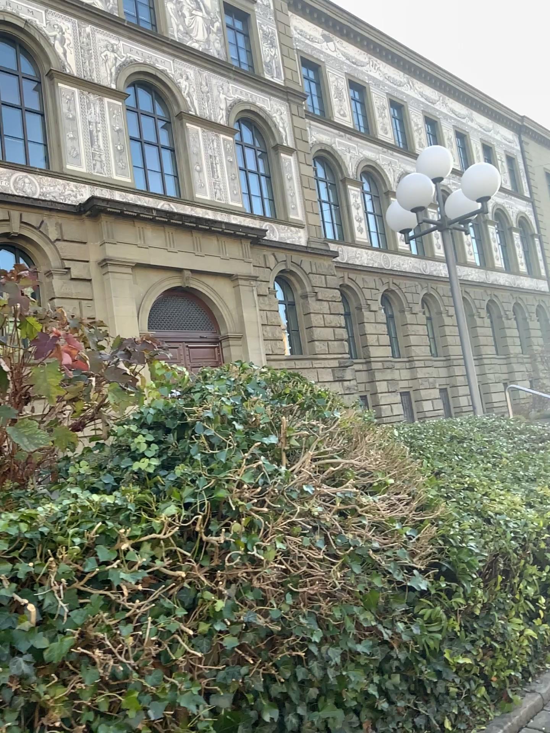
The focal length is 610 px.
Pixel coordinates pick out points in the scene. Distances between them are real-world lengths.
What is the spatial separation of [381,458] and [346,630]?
3.19 ft

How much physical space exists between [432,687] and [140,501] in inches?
67.3

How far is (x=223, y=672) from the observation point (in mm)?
2137

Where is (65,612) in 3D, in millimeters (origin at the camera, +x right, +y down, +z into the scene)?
(-642, 786, 1880)

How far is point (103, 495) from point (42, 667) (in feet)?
2.10

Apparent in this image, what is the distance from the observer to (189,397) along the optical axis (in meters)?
2.95

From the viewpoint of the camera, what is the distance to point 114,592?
1.97 metres

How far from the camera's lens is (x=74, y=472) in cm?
259

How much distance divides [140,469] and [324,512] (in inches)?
32.7

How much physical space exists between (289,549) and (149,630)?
70 cm

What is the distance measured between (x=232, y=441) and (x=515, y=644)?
77.6 inches

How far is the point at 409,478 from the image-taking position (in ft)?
10.8

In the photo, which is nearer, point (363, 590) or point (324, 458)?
point (363, 590)

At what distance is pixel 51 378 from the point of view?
2826 mm

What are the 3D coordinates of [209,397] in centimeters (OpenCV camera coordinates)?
(-31, 19, 288)

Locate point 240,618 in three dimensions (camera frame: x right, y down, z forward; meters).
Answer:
(-0.12, 0.95, 2.23)

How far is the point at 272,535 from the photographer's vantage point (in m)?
2.46

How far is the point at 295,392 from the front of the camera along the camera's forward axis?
3.32 metres

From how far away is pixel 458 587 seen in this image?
326 centimetres
